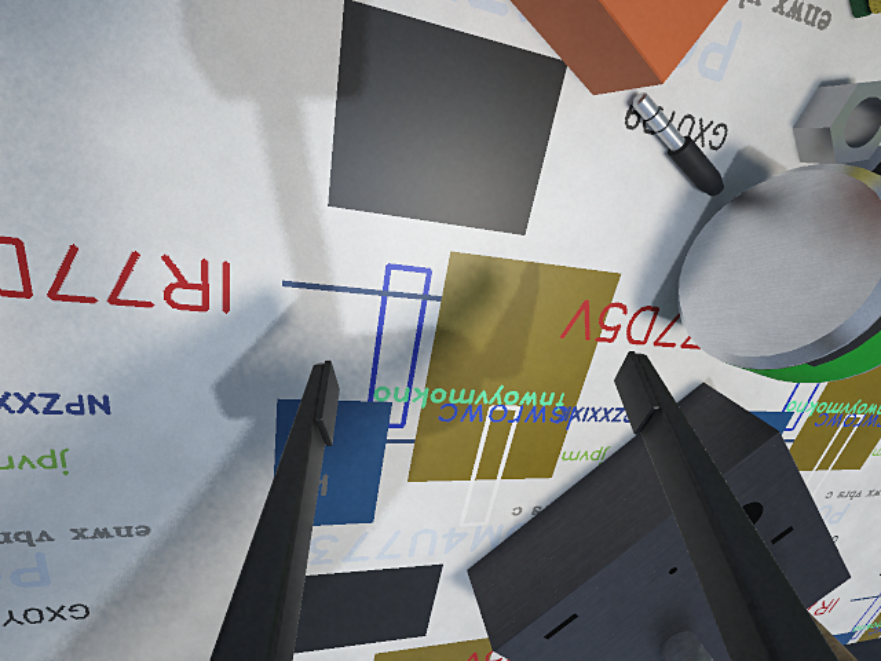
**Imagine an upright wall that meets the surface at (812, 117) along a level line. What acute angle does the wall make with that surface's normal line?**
90°

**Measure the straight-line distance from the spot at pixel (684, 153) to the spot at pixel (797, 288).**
3in

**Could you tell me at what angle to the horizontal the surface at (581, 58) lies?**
90°

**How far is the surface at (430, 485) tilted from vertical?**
90°

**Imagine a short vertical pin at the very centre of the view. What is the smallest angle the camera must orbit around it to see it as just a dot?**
27°

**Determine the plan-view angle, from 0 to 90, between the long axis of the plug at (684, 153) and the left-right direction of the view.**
37°

